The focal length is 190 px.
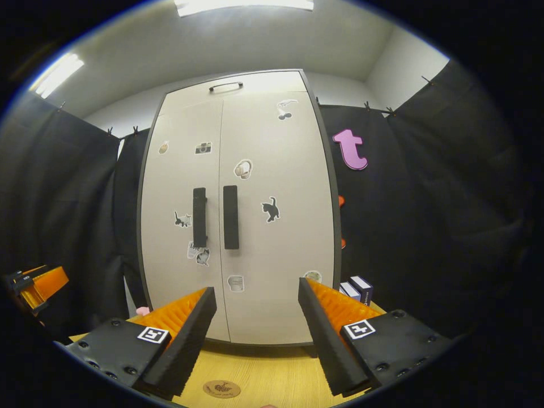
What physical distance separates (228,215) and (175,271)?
259 mm

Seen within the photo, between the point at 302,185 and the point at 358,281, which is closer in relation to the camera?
the point at 302,185

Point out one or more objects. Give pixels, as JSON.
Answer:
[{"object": "round brown disc", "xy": [221, 388]}, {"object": "table", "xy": [273, 379]}]

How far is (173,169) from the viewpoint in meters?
0.481

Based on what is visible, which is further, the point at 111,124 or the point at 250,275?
the point at 111,124

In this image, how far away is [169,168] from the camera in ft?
1.585

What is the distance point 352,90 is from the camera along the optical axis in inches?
60.62

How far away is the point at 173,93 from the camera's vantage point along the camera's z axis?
0.538 m

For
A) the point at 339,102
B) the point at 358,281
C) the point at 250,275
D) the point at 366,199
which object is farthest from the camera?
the point at 339,102

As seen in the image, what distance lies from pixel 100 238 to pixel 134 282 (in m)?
0.511

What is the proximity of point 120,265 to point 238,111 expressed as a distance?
1.589 metres

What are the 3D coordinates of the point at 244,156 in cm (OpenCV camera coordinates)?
(-7.2, -14.7, 46.9)

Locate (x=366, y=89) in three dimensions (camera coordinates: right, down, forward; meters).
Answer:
(1.201, -1.553, 1.542)

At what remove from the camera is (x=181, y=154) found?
487 millimetres

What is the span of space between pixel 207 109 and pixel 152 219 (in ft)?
1.468

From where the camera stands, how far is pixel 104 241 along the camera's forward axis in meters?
0.958

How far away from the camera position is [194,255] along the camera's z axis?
0.438 meters

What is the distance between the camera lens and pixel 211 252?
1.431ft
